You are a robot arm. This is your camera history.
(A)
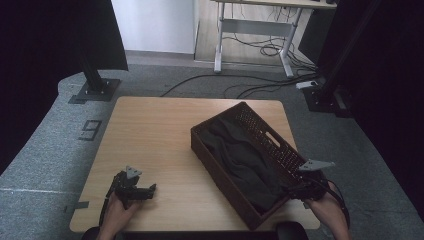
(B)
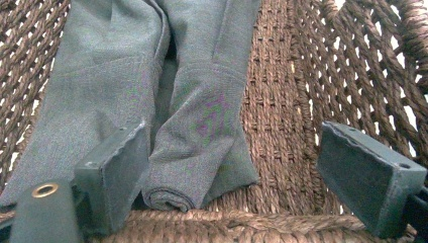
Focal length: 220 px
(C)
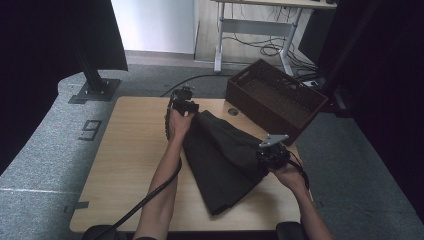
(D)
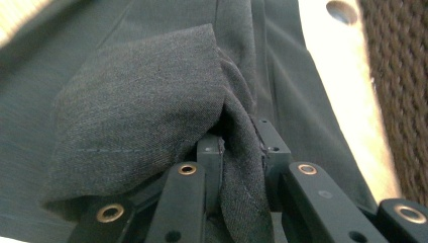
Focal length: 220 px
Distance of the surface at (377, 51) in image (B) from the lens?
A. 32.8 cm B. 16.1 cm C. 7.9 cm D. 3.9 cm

B. 16.1 cm

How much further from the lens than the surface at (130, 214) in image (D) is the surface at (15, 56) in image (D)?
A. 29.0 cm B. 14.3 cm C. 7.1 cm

B. 14.3 cm

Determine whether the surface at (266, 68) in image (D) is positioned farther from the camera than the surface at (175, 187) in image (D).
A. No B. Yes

B. Yes

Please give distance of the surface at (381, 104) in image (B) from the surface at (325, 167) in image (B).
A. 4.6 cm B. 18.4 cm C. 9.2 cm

C. 9.2 cm

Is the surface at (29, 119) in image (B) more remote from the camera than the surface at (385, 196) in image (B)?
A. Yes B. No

A. Yes

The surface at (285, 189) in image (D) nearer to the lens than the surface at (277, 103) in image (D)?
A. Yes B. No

A. Yes

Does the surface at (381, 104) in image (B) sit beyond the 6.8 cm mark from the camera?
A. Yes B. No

A. Yes

